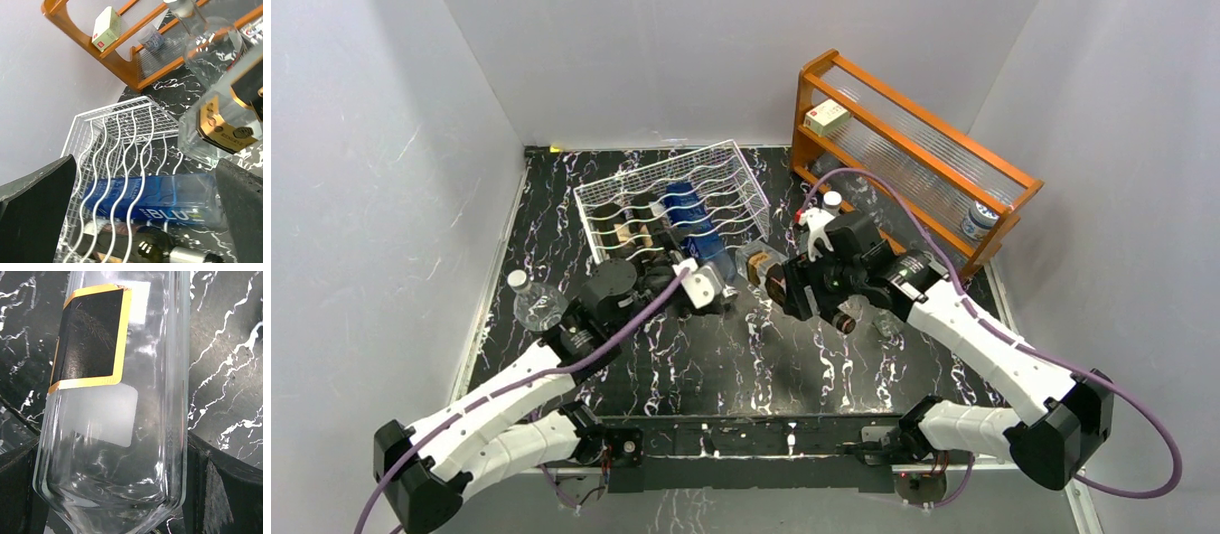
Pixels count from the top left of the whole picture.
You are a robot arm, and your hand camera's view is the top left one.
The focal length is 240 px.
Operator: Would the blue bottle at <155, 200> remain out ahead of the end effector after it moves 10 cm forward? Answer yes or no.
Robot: No.
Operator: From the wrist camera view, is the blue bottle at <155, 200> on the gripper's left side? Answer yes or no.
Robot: No.
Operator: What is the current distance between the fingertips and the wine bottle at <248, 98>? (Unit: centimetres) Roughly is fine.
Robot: About 12 cm from the wine bottle at <248, 98>.
